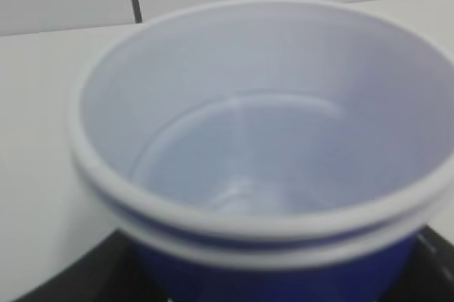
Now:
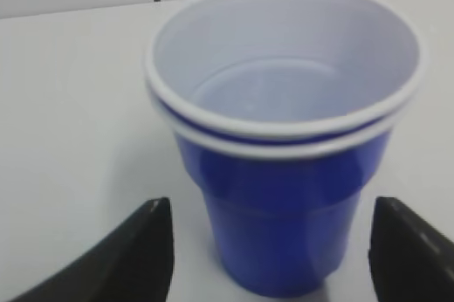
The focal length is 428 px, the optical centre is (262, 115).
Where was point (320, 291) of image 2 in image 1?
out of view
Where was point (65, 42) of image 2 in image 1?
[32, 65]
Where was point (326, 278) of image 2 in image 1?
out of view
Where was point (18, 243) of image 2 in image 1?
out of view
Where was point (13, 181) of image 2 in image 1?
out of view
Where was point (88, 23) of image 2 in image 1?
[61, 44]
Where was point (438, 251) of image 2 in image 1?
on the gripper
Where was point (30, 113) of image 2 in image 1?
out of view
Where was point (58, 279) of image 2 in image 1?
on the gripper
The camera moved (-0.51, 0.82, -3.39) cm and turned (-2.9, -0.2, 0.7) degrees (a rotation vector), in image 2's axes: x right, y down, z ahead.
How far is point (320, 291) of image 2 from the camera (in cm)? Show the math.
Match in image 1: out of view, so can't triangulate
Estimated depth ≈ 15.0 cm
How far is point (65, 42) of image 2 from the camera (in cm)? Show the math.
Match in image 1: (32, 65)
Lens distortion: small
Corrected for the turn = (32, 65) rotated by (2.9, 0.2, -0.7) degrees = (32, 46)
Disparity in x = 32 - 65 = -33 px
Pixels from centre = 32 - 262 = -230 px
Depth = (focal length · move right - pixels from centre · move ahead) / disparity = (428 · (-0.51) - (-230) · (-3.39)) / (-33) = (-218.28 - 779.7) / (-33) = -997.98 / (-33) = 30.2 cm
